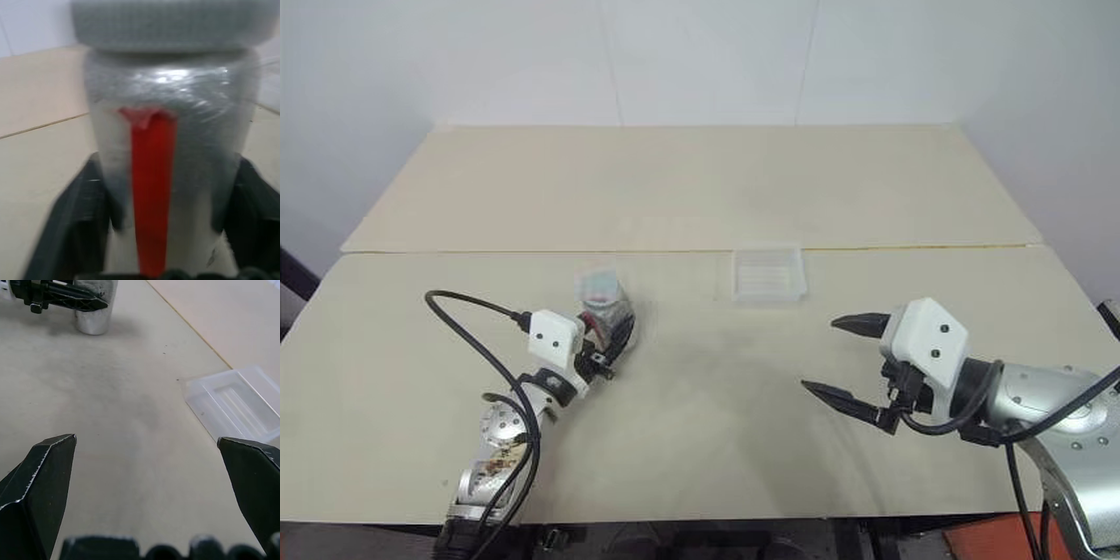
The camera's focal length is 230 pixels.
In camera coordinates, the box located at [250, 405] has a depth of 318 millimeters.
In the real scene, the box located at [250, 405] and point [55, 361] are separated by 258 millimeters, point to point.
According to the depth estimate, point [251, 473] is 80 millimeters from the camera.
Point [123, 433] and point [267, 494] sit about 177 millimeters from each other.
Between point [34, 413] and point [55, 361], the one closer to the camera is point [34, 413].
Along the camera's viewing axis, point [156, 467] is 227 millimeters out.
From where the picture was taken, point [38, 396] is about 235 millimeters away.
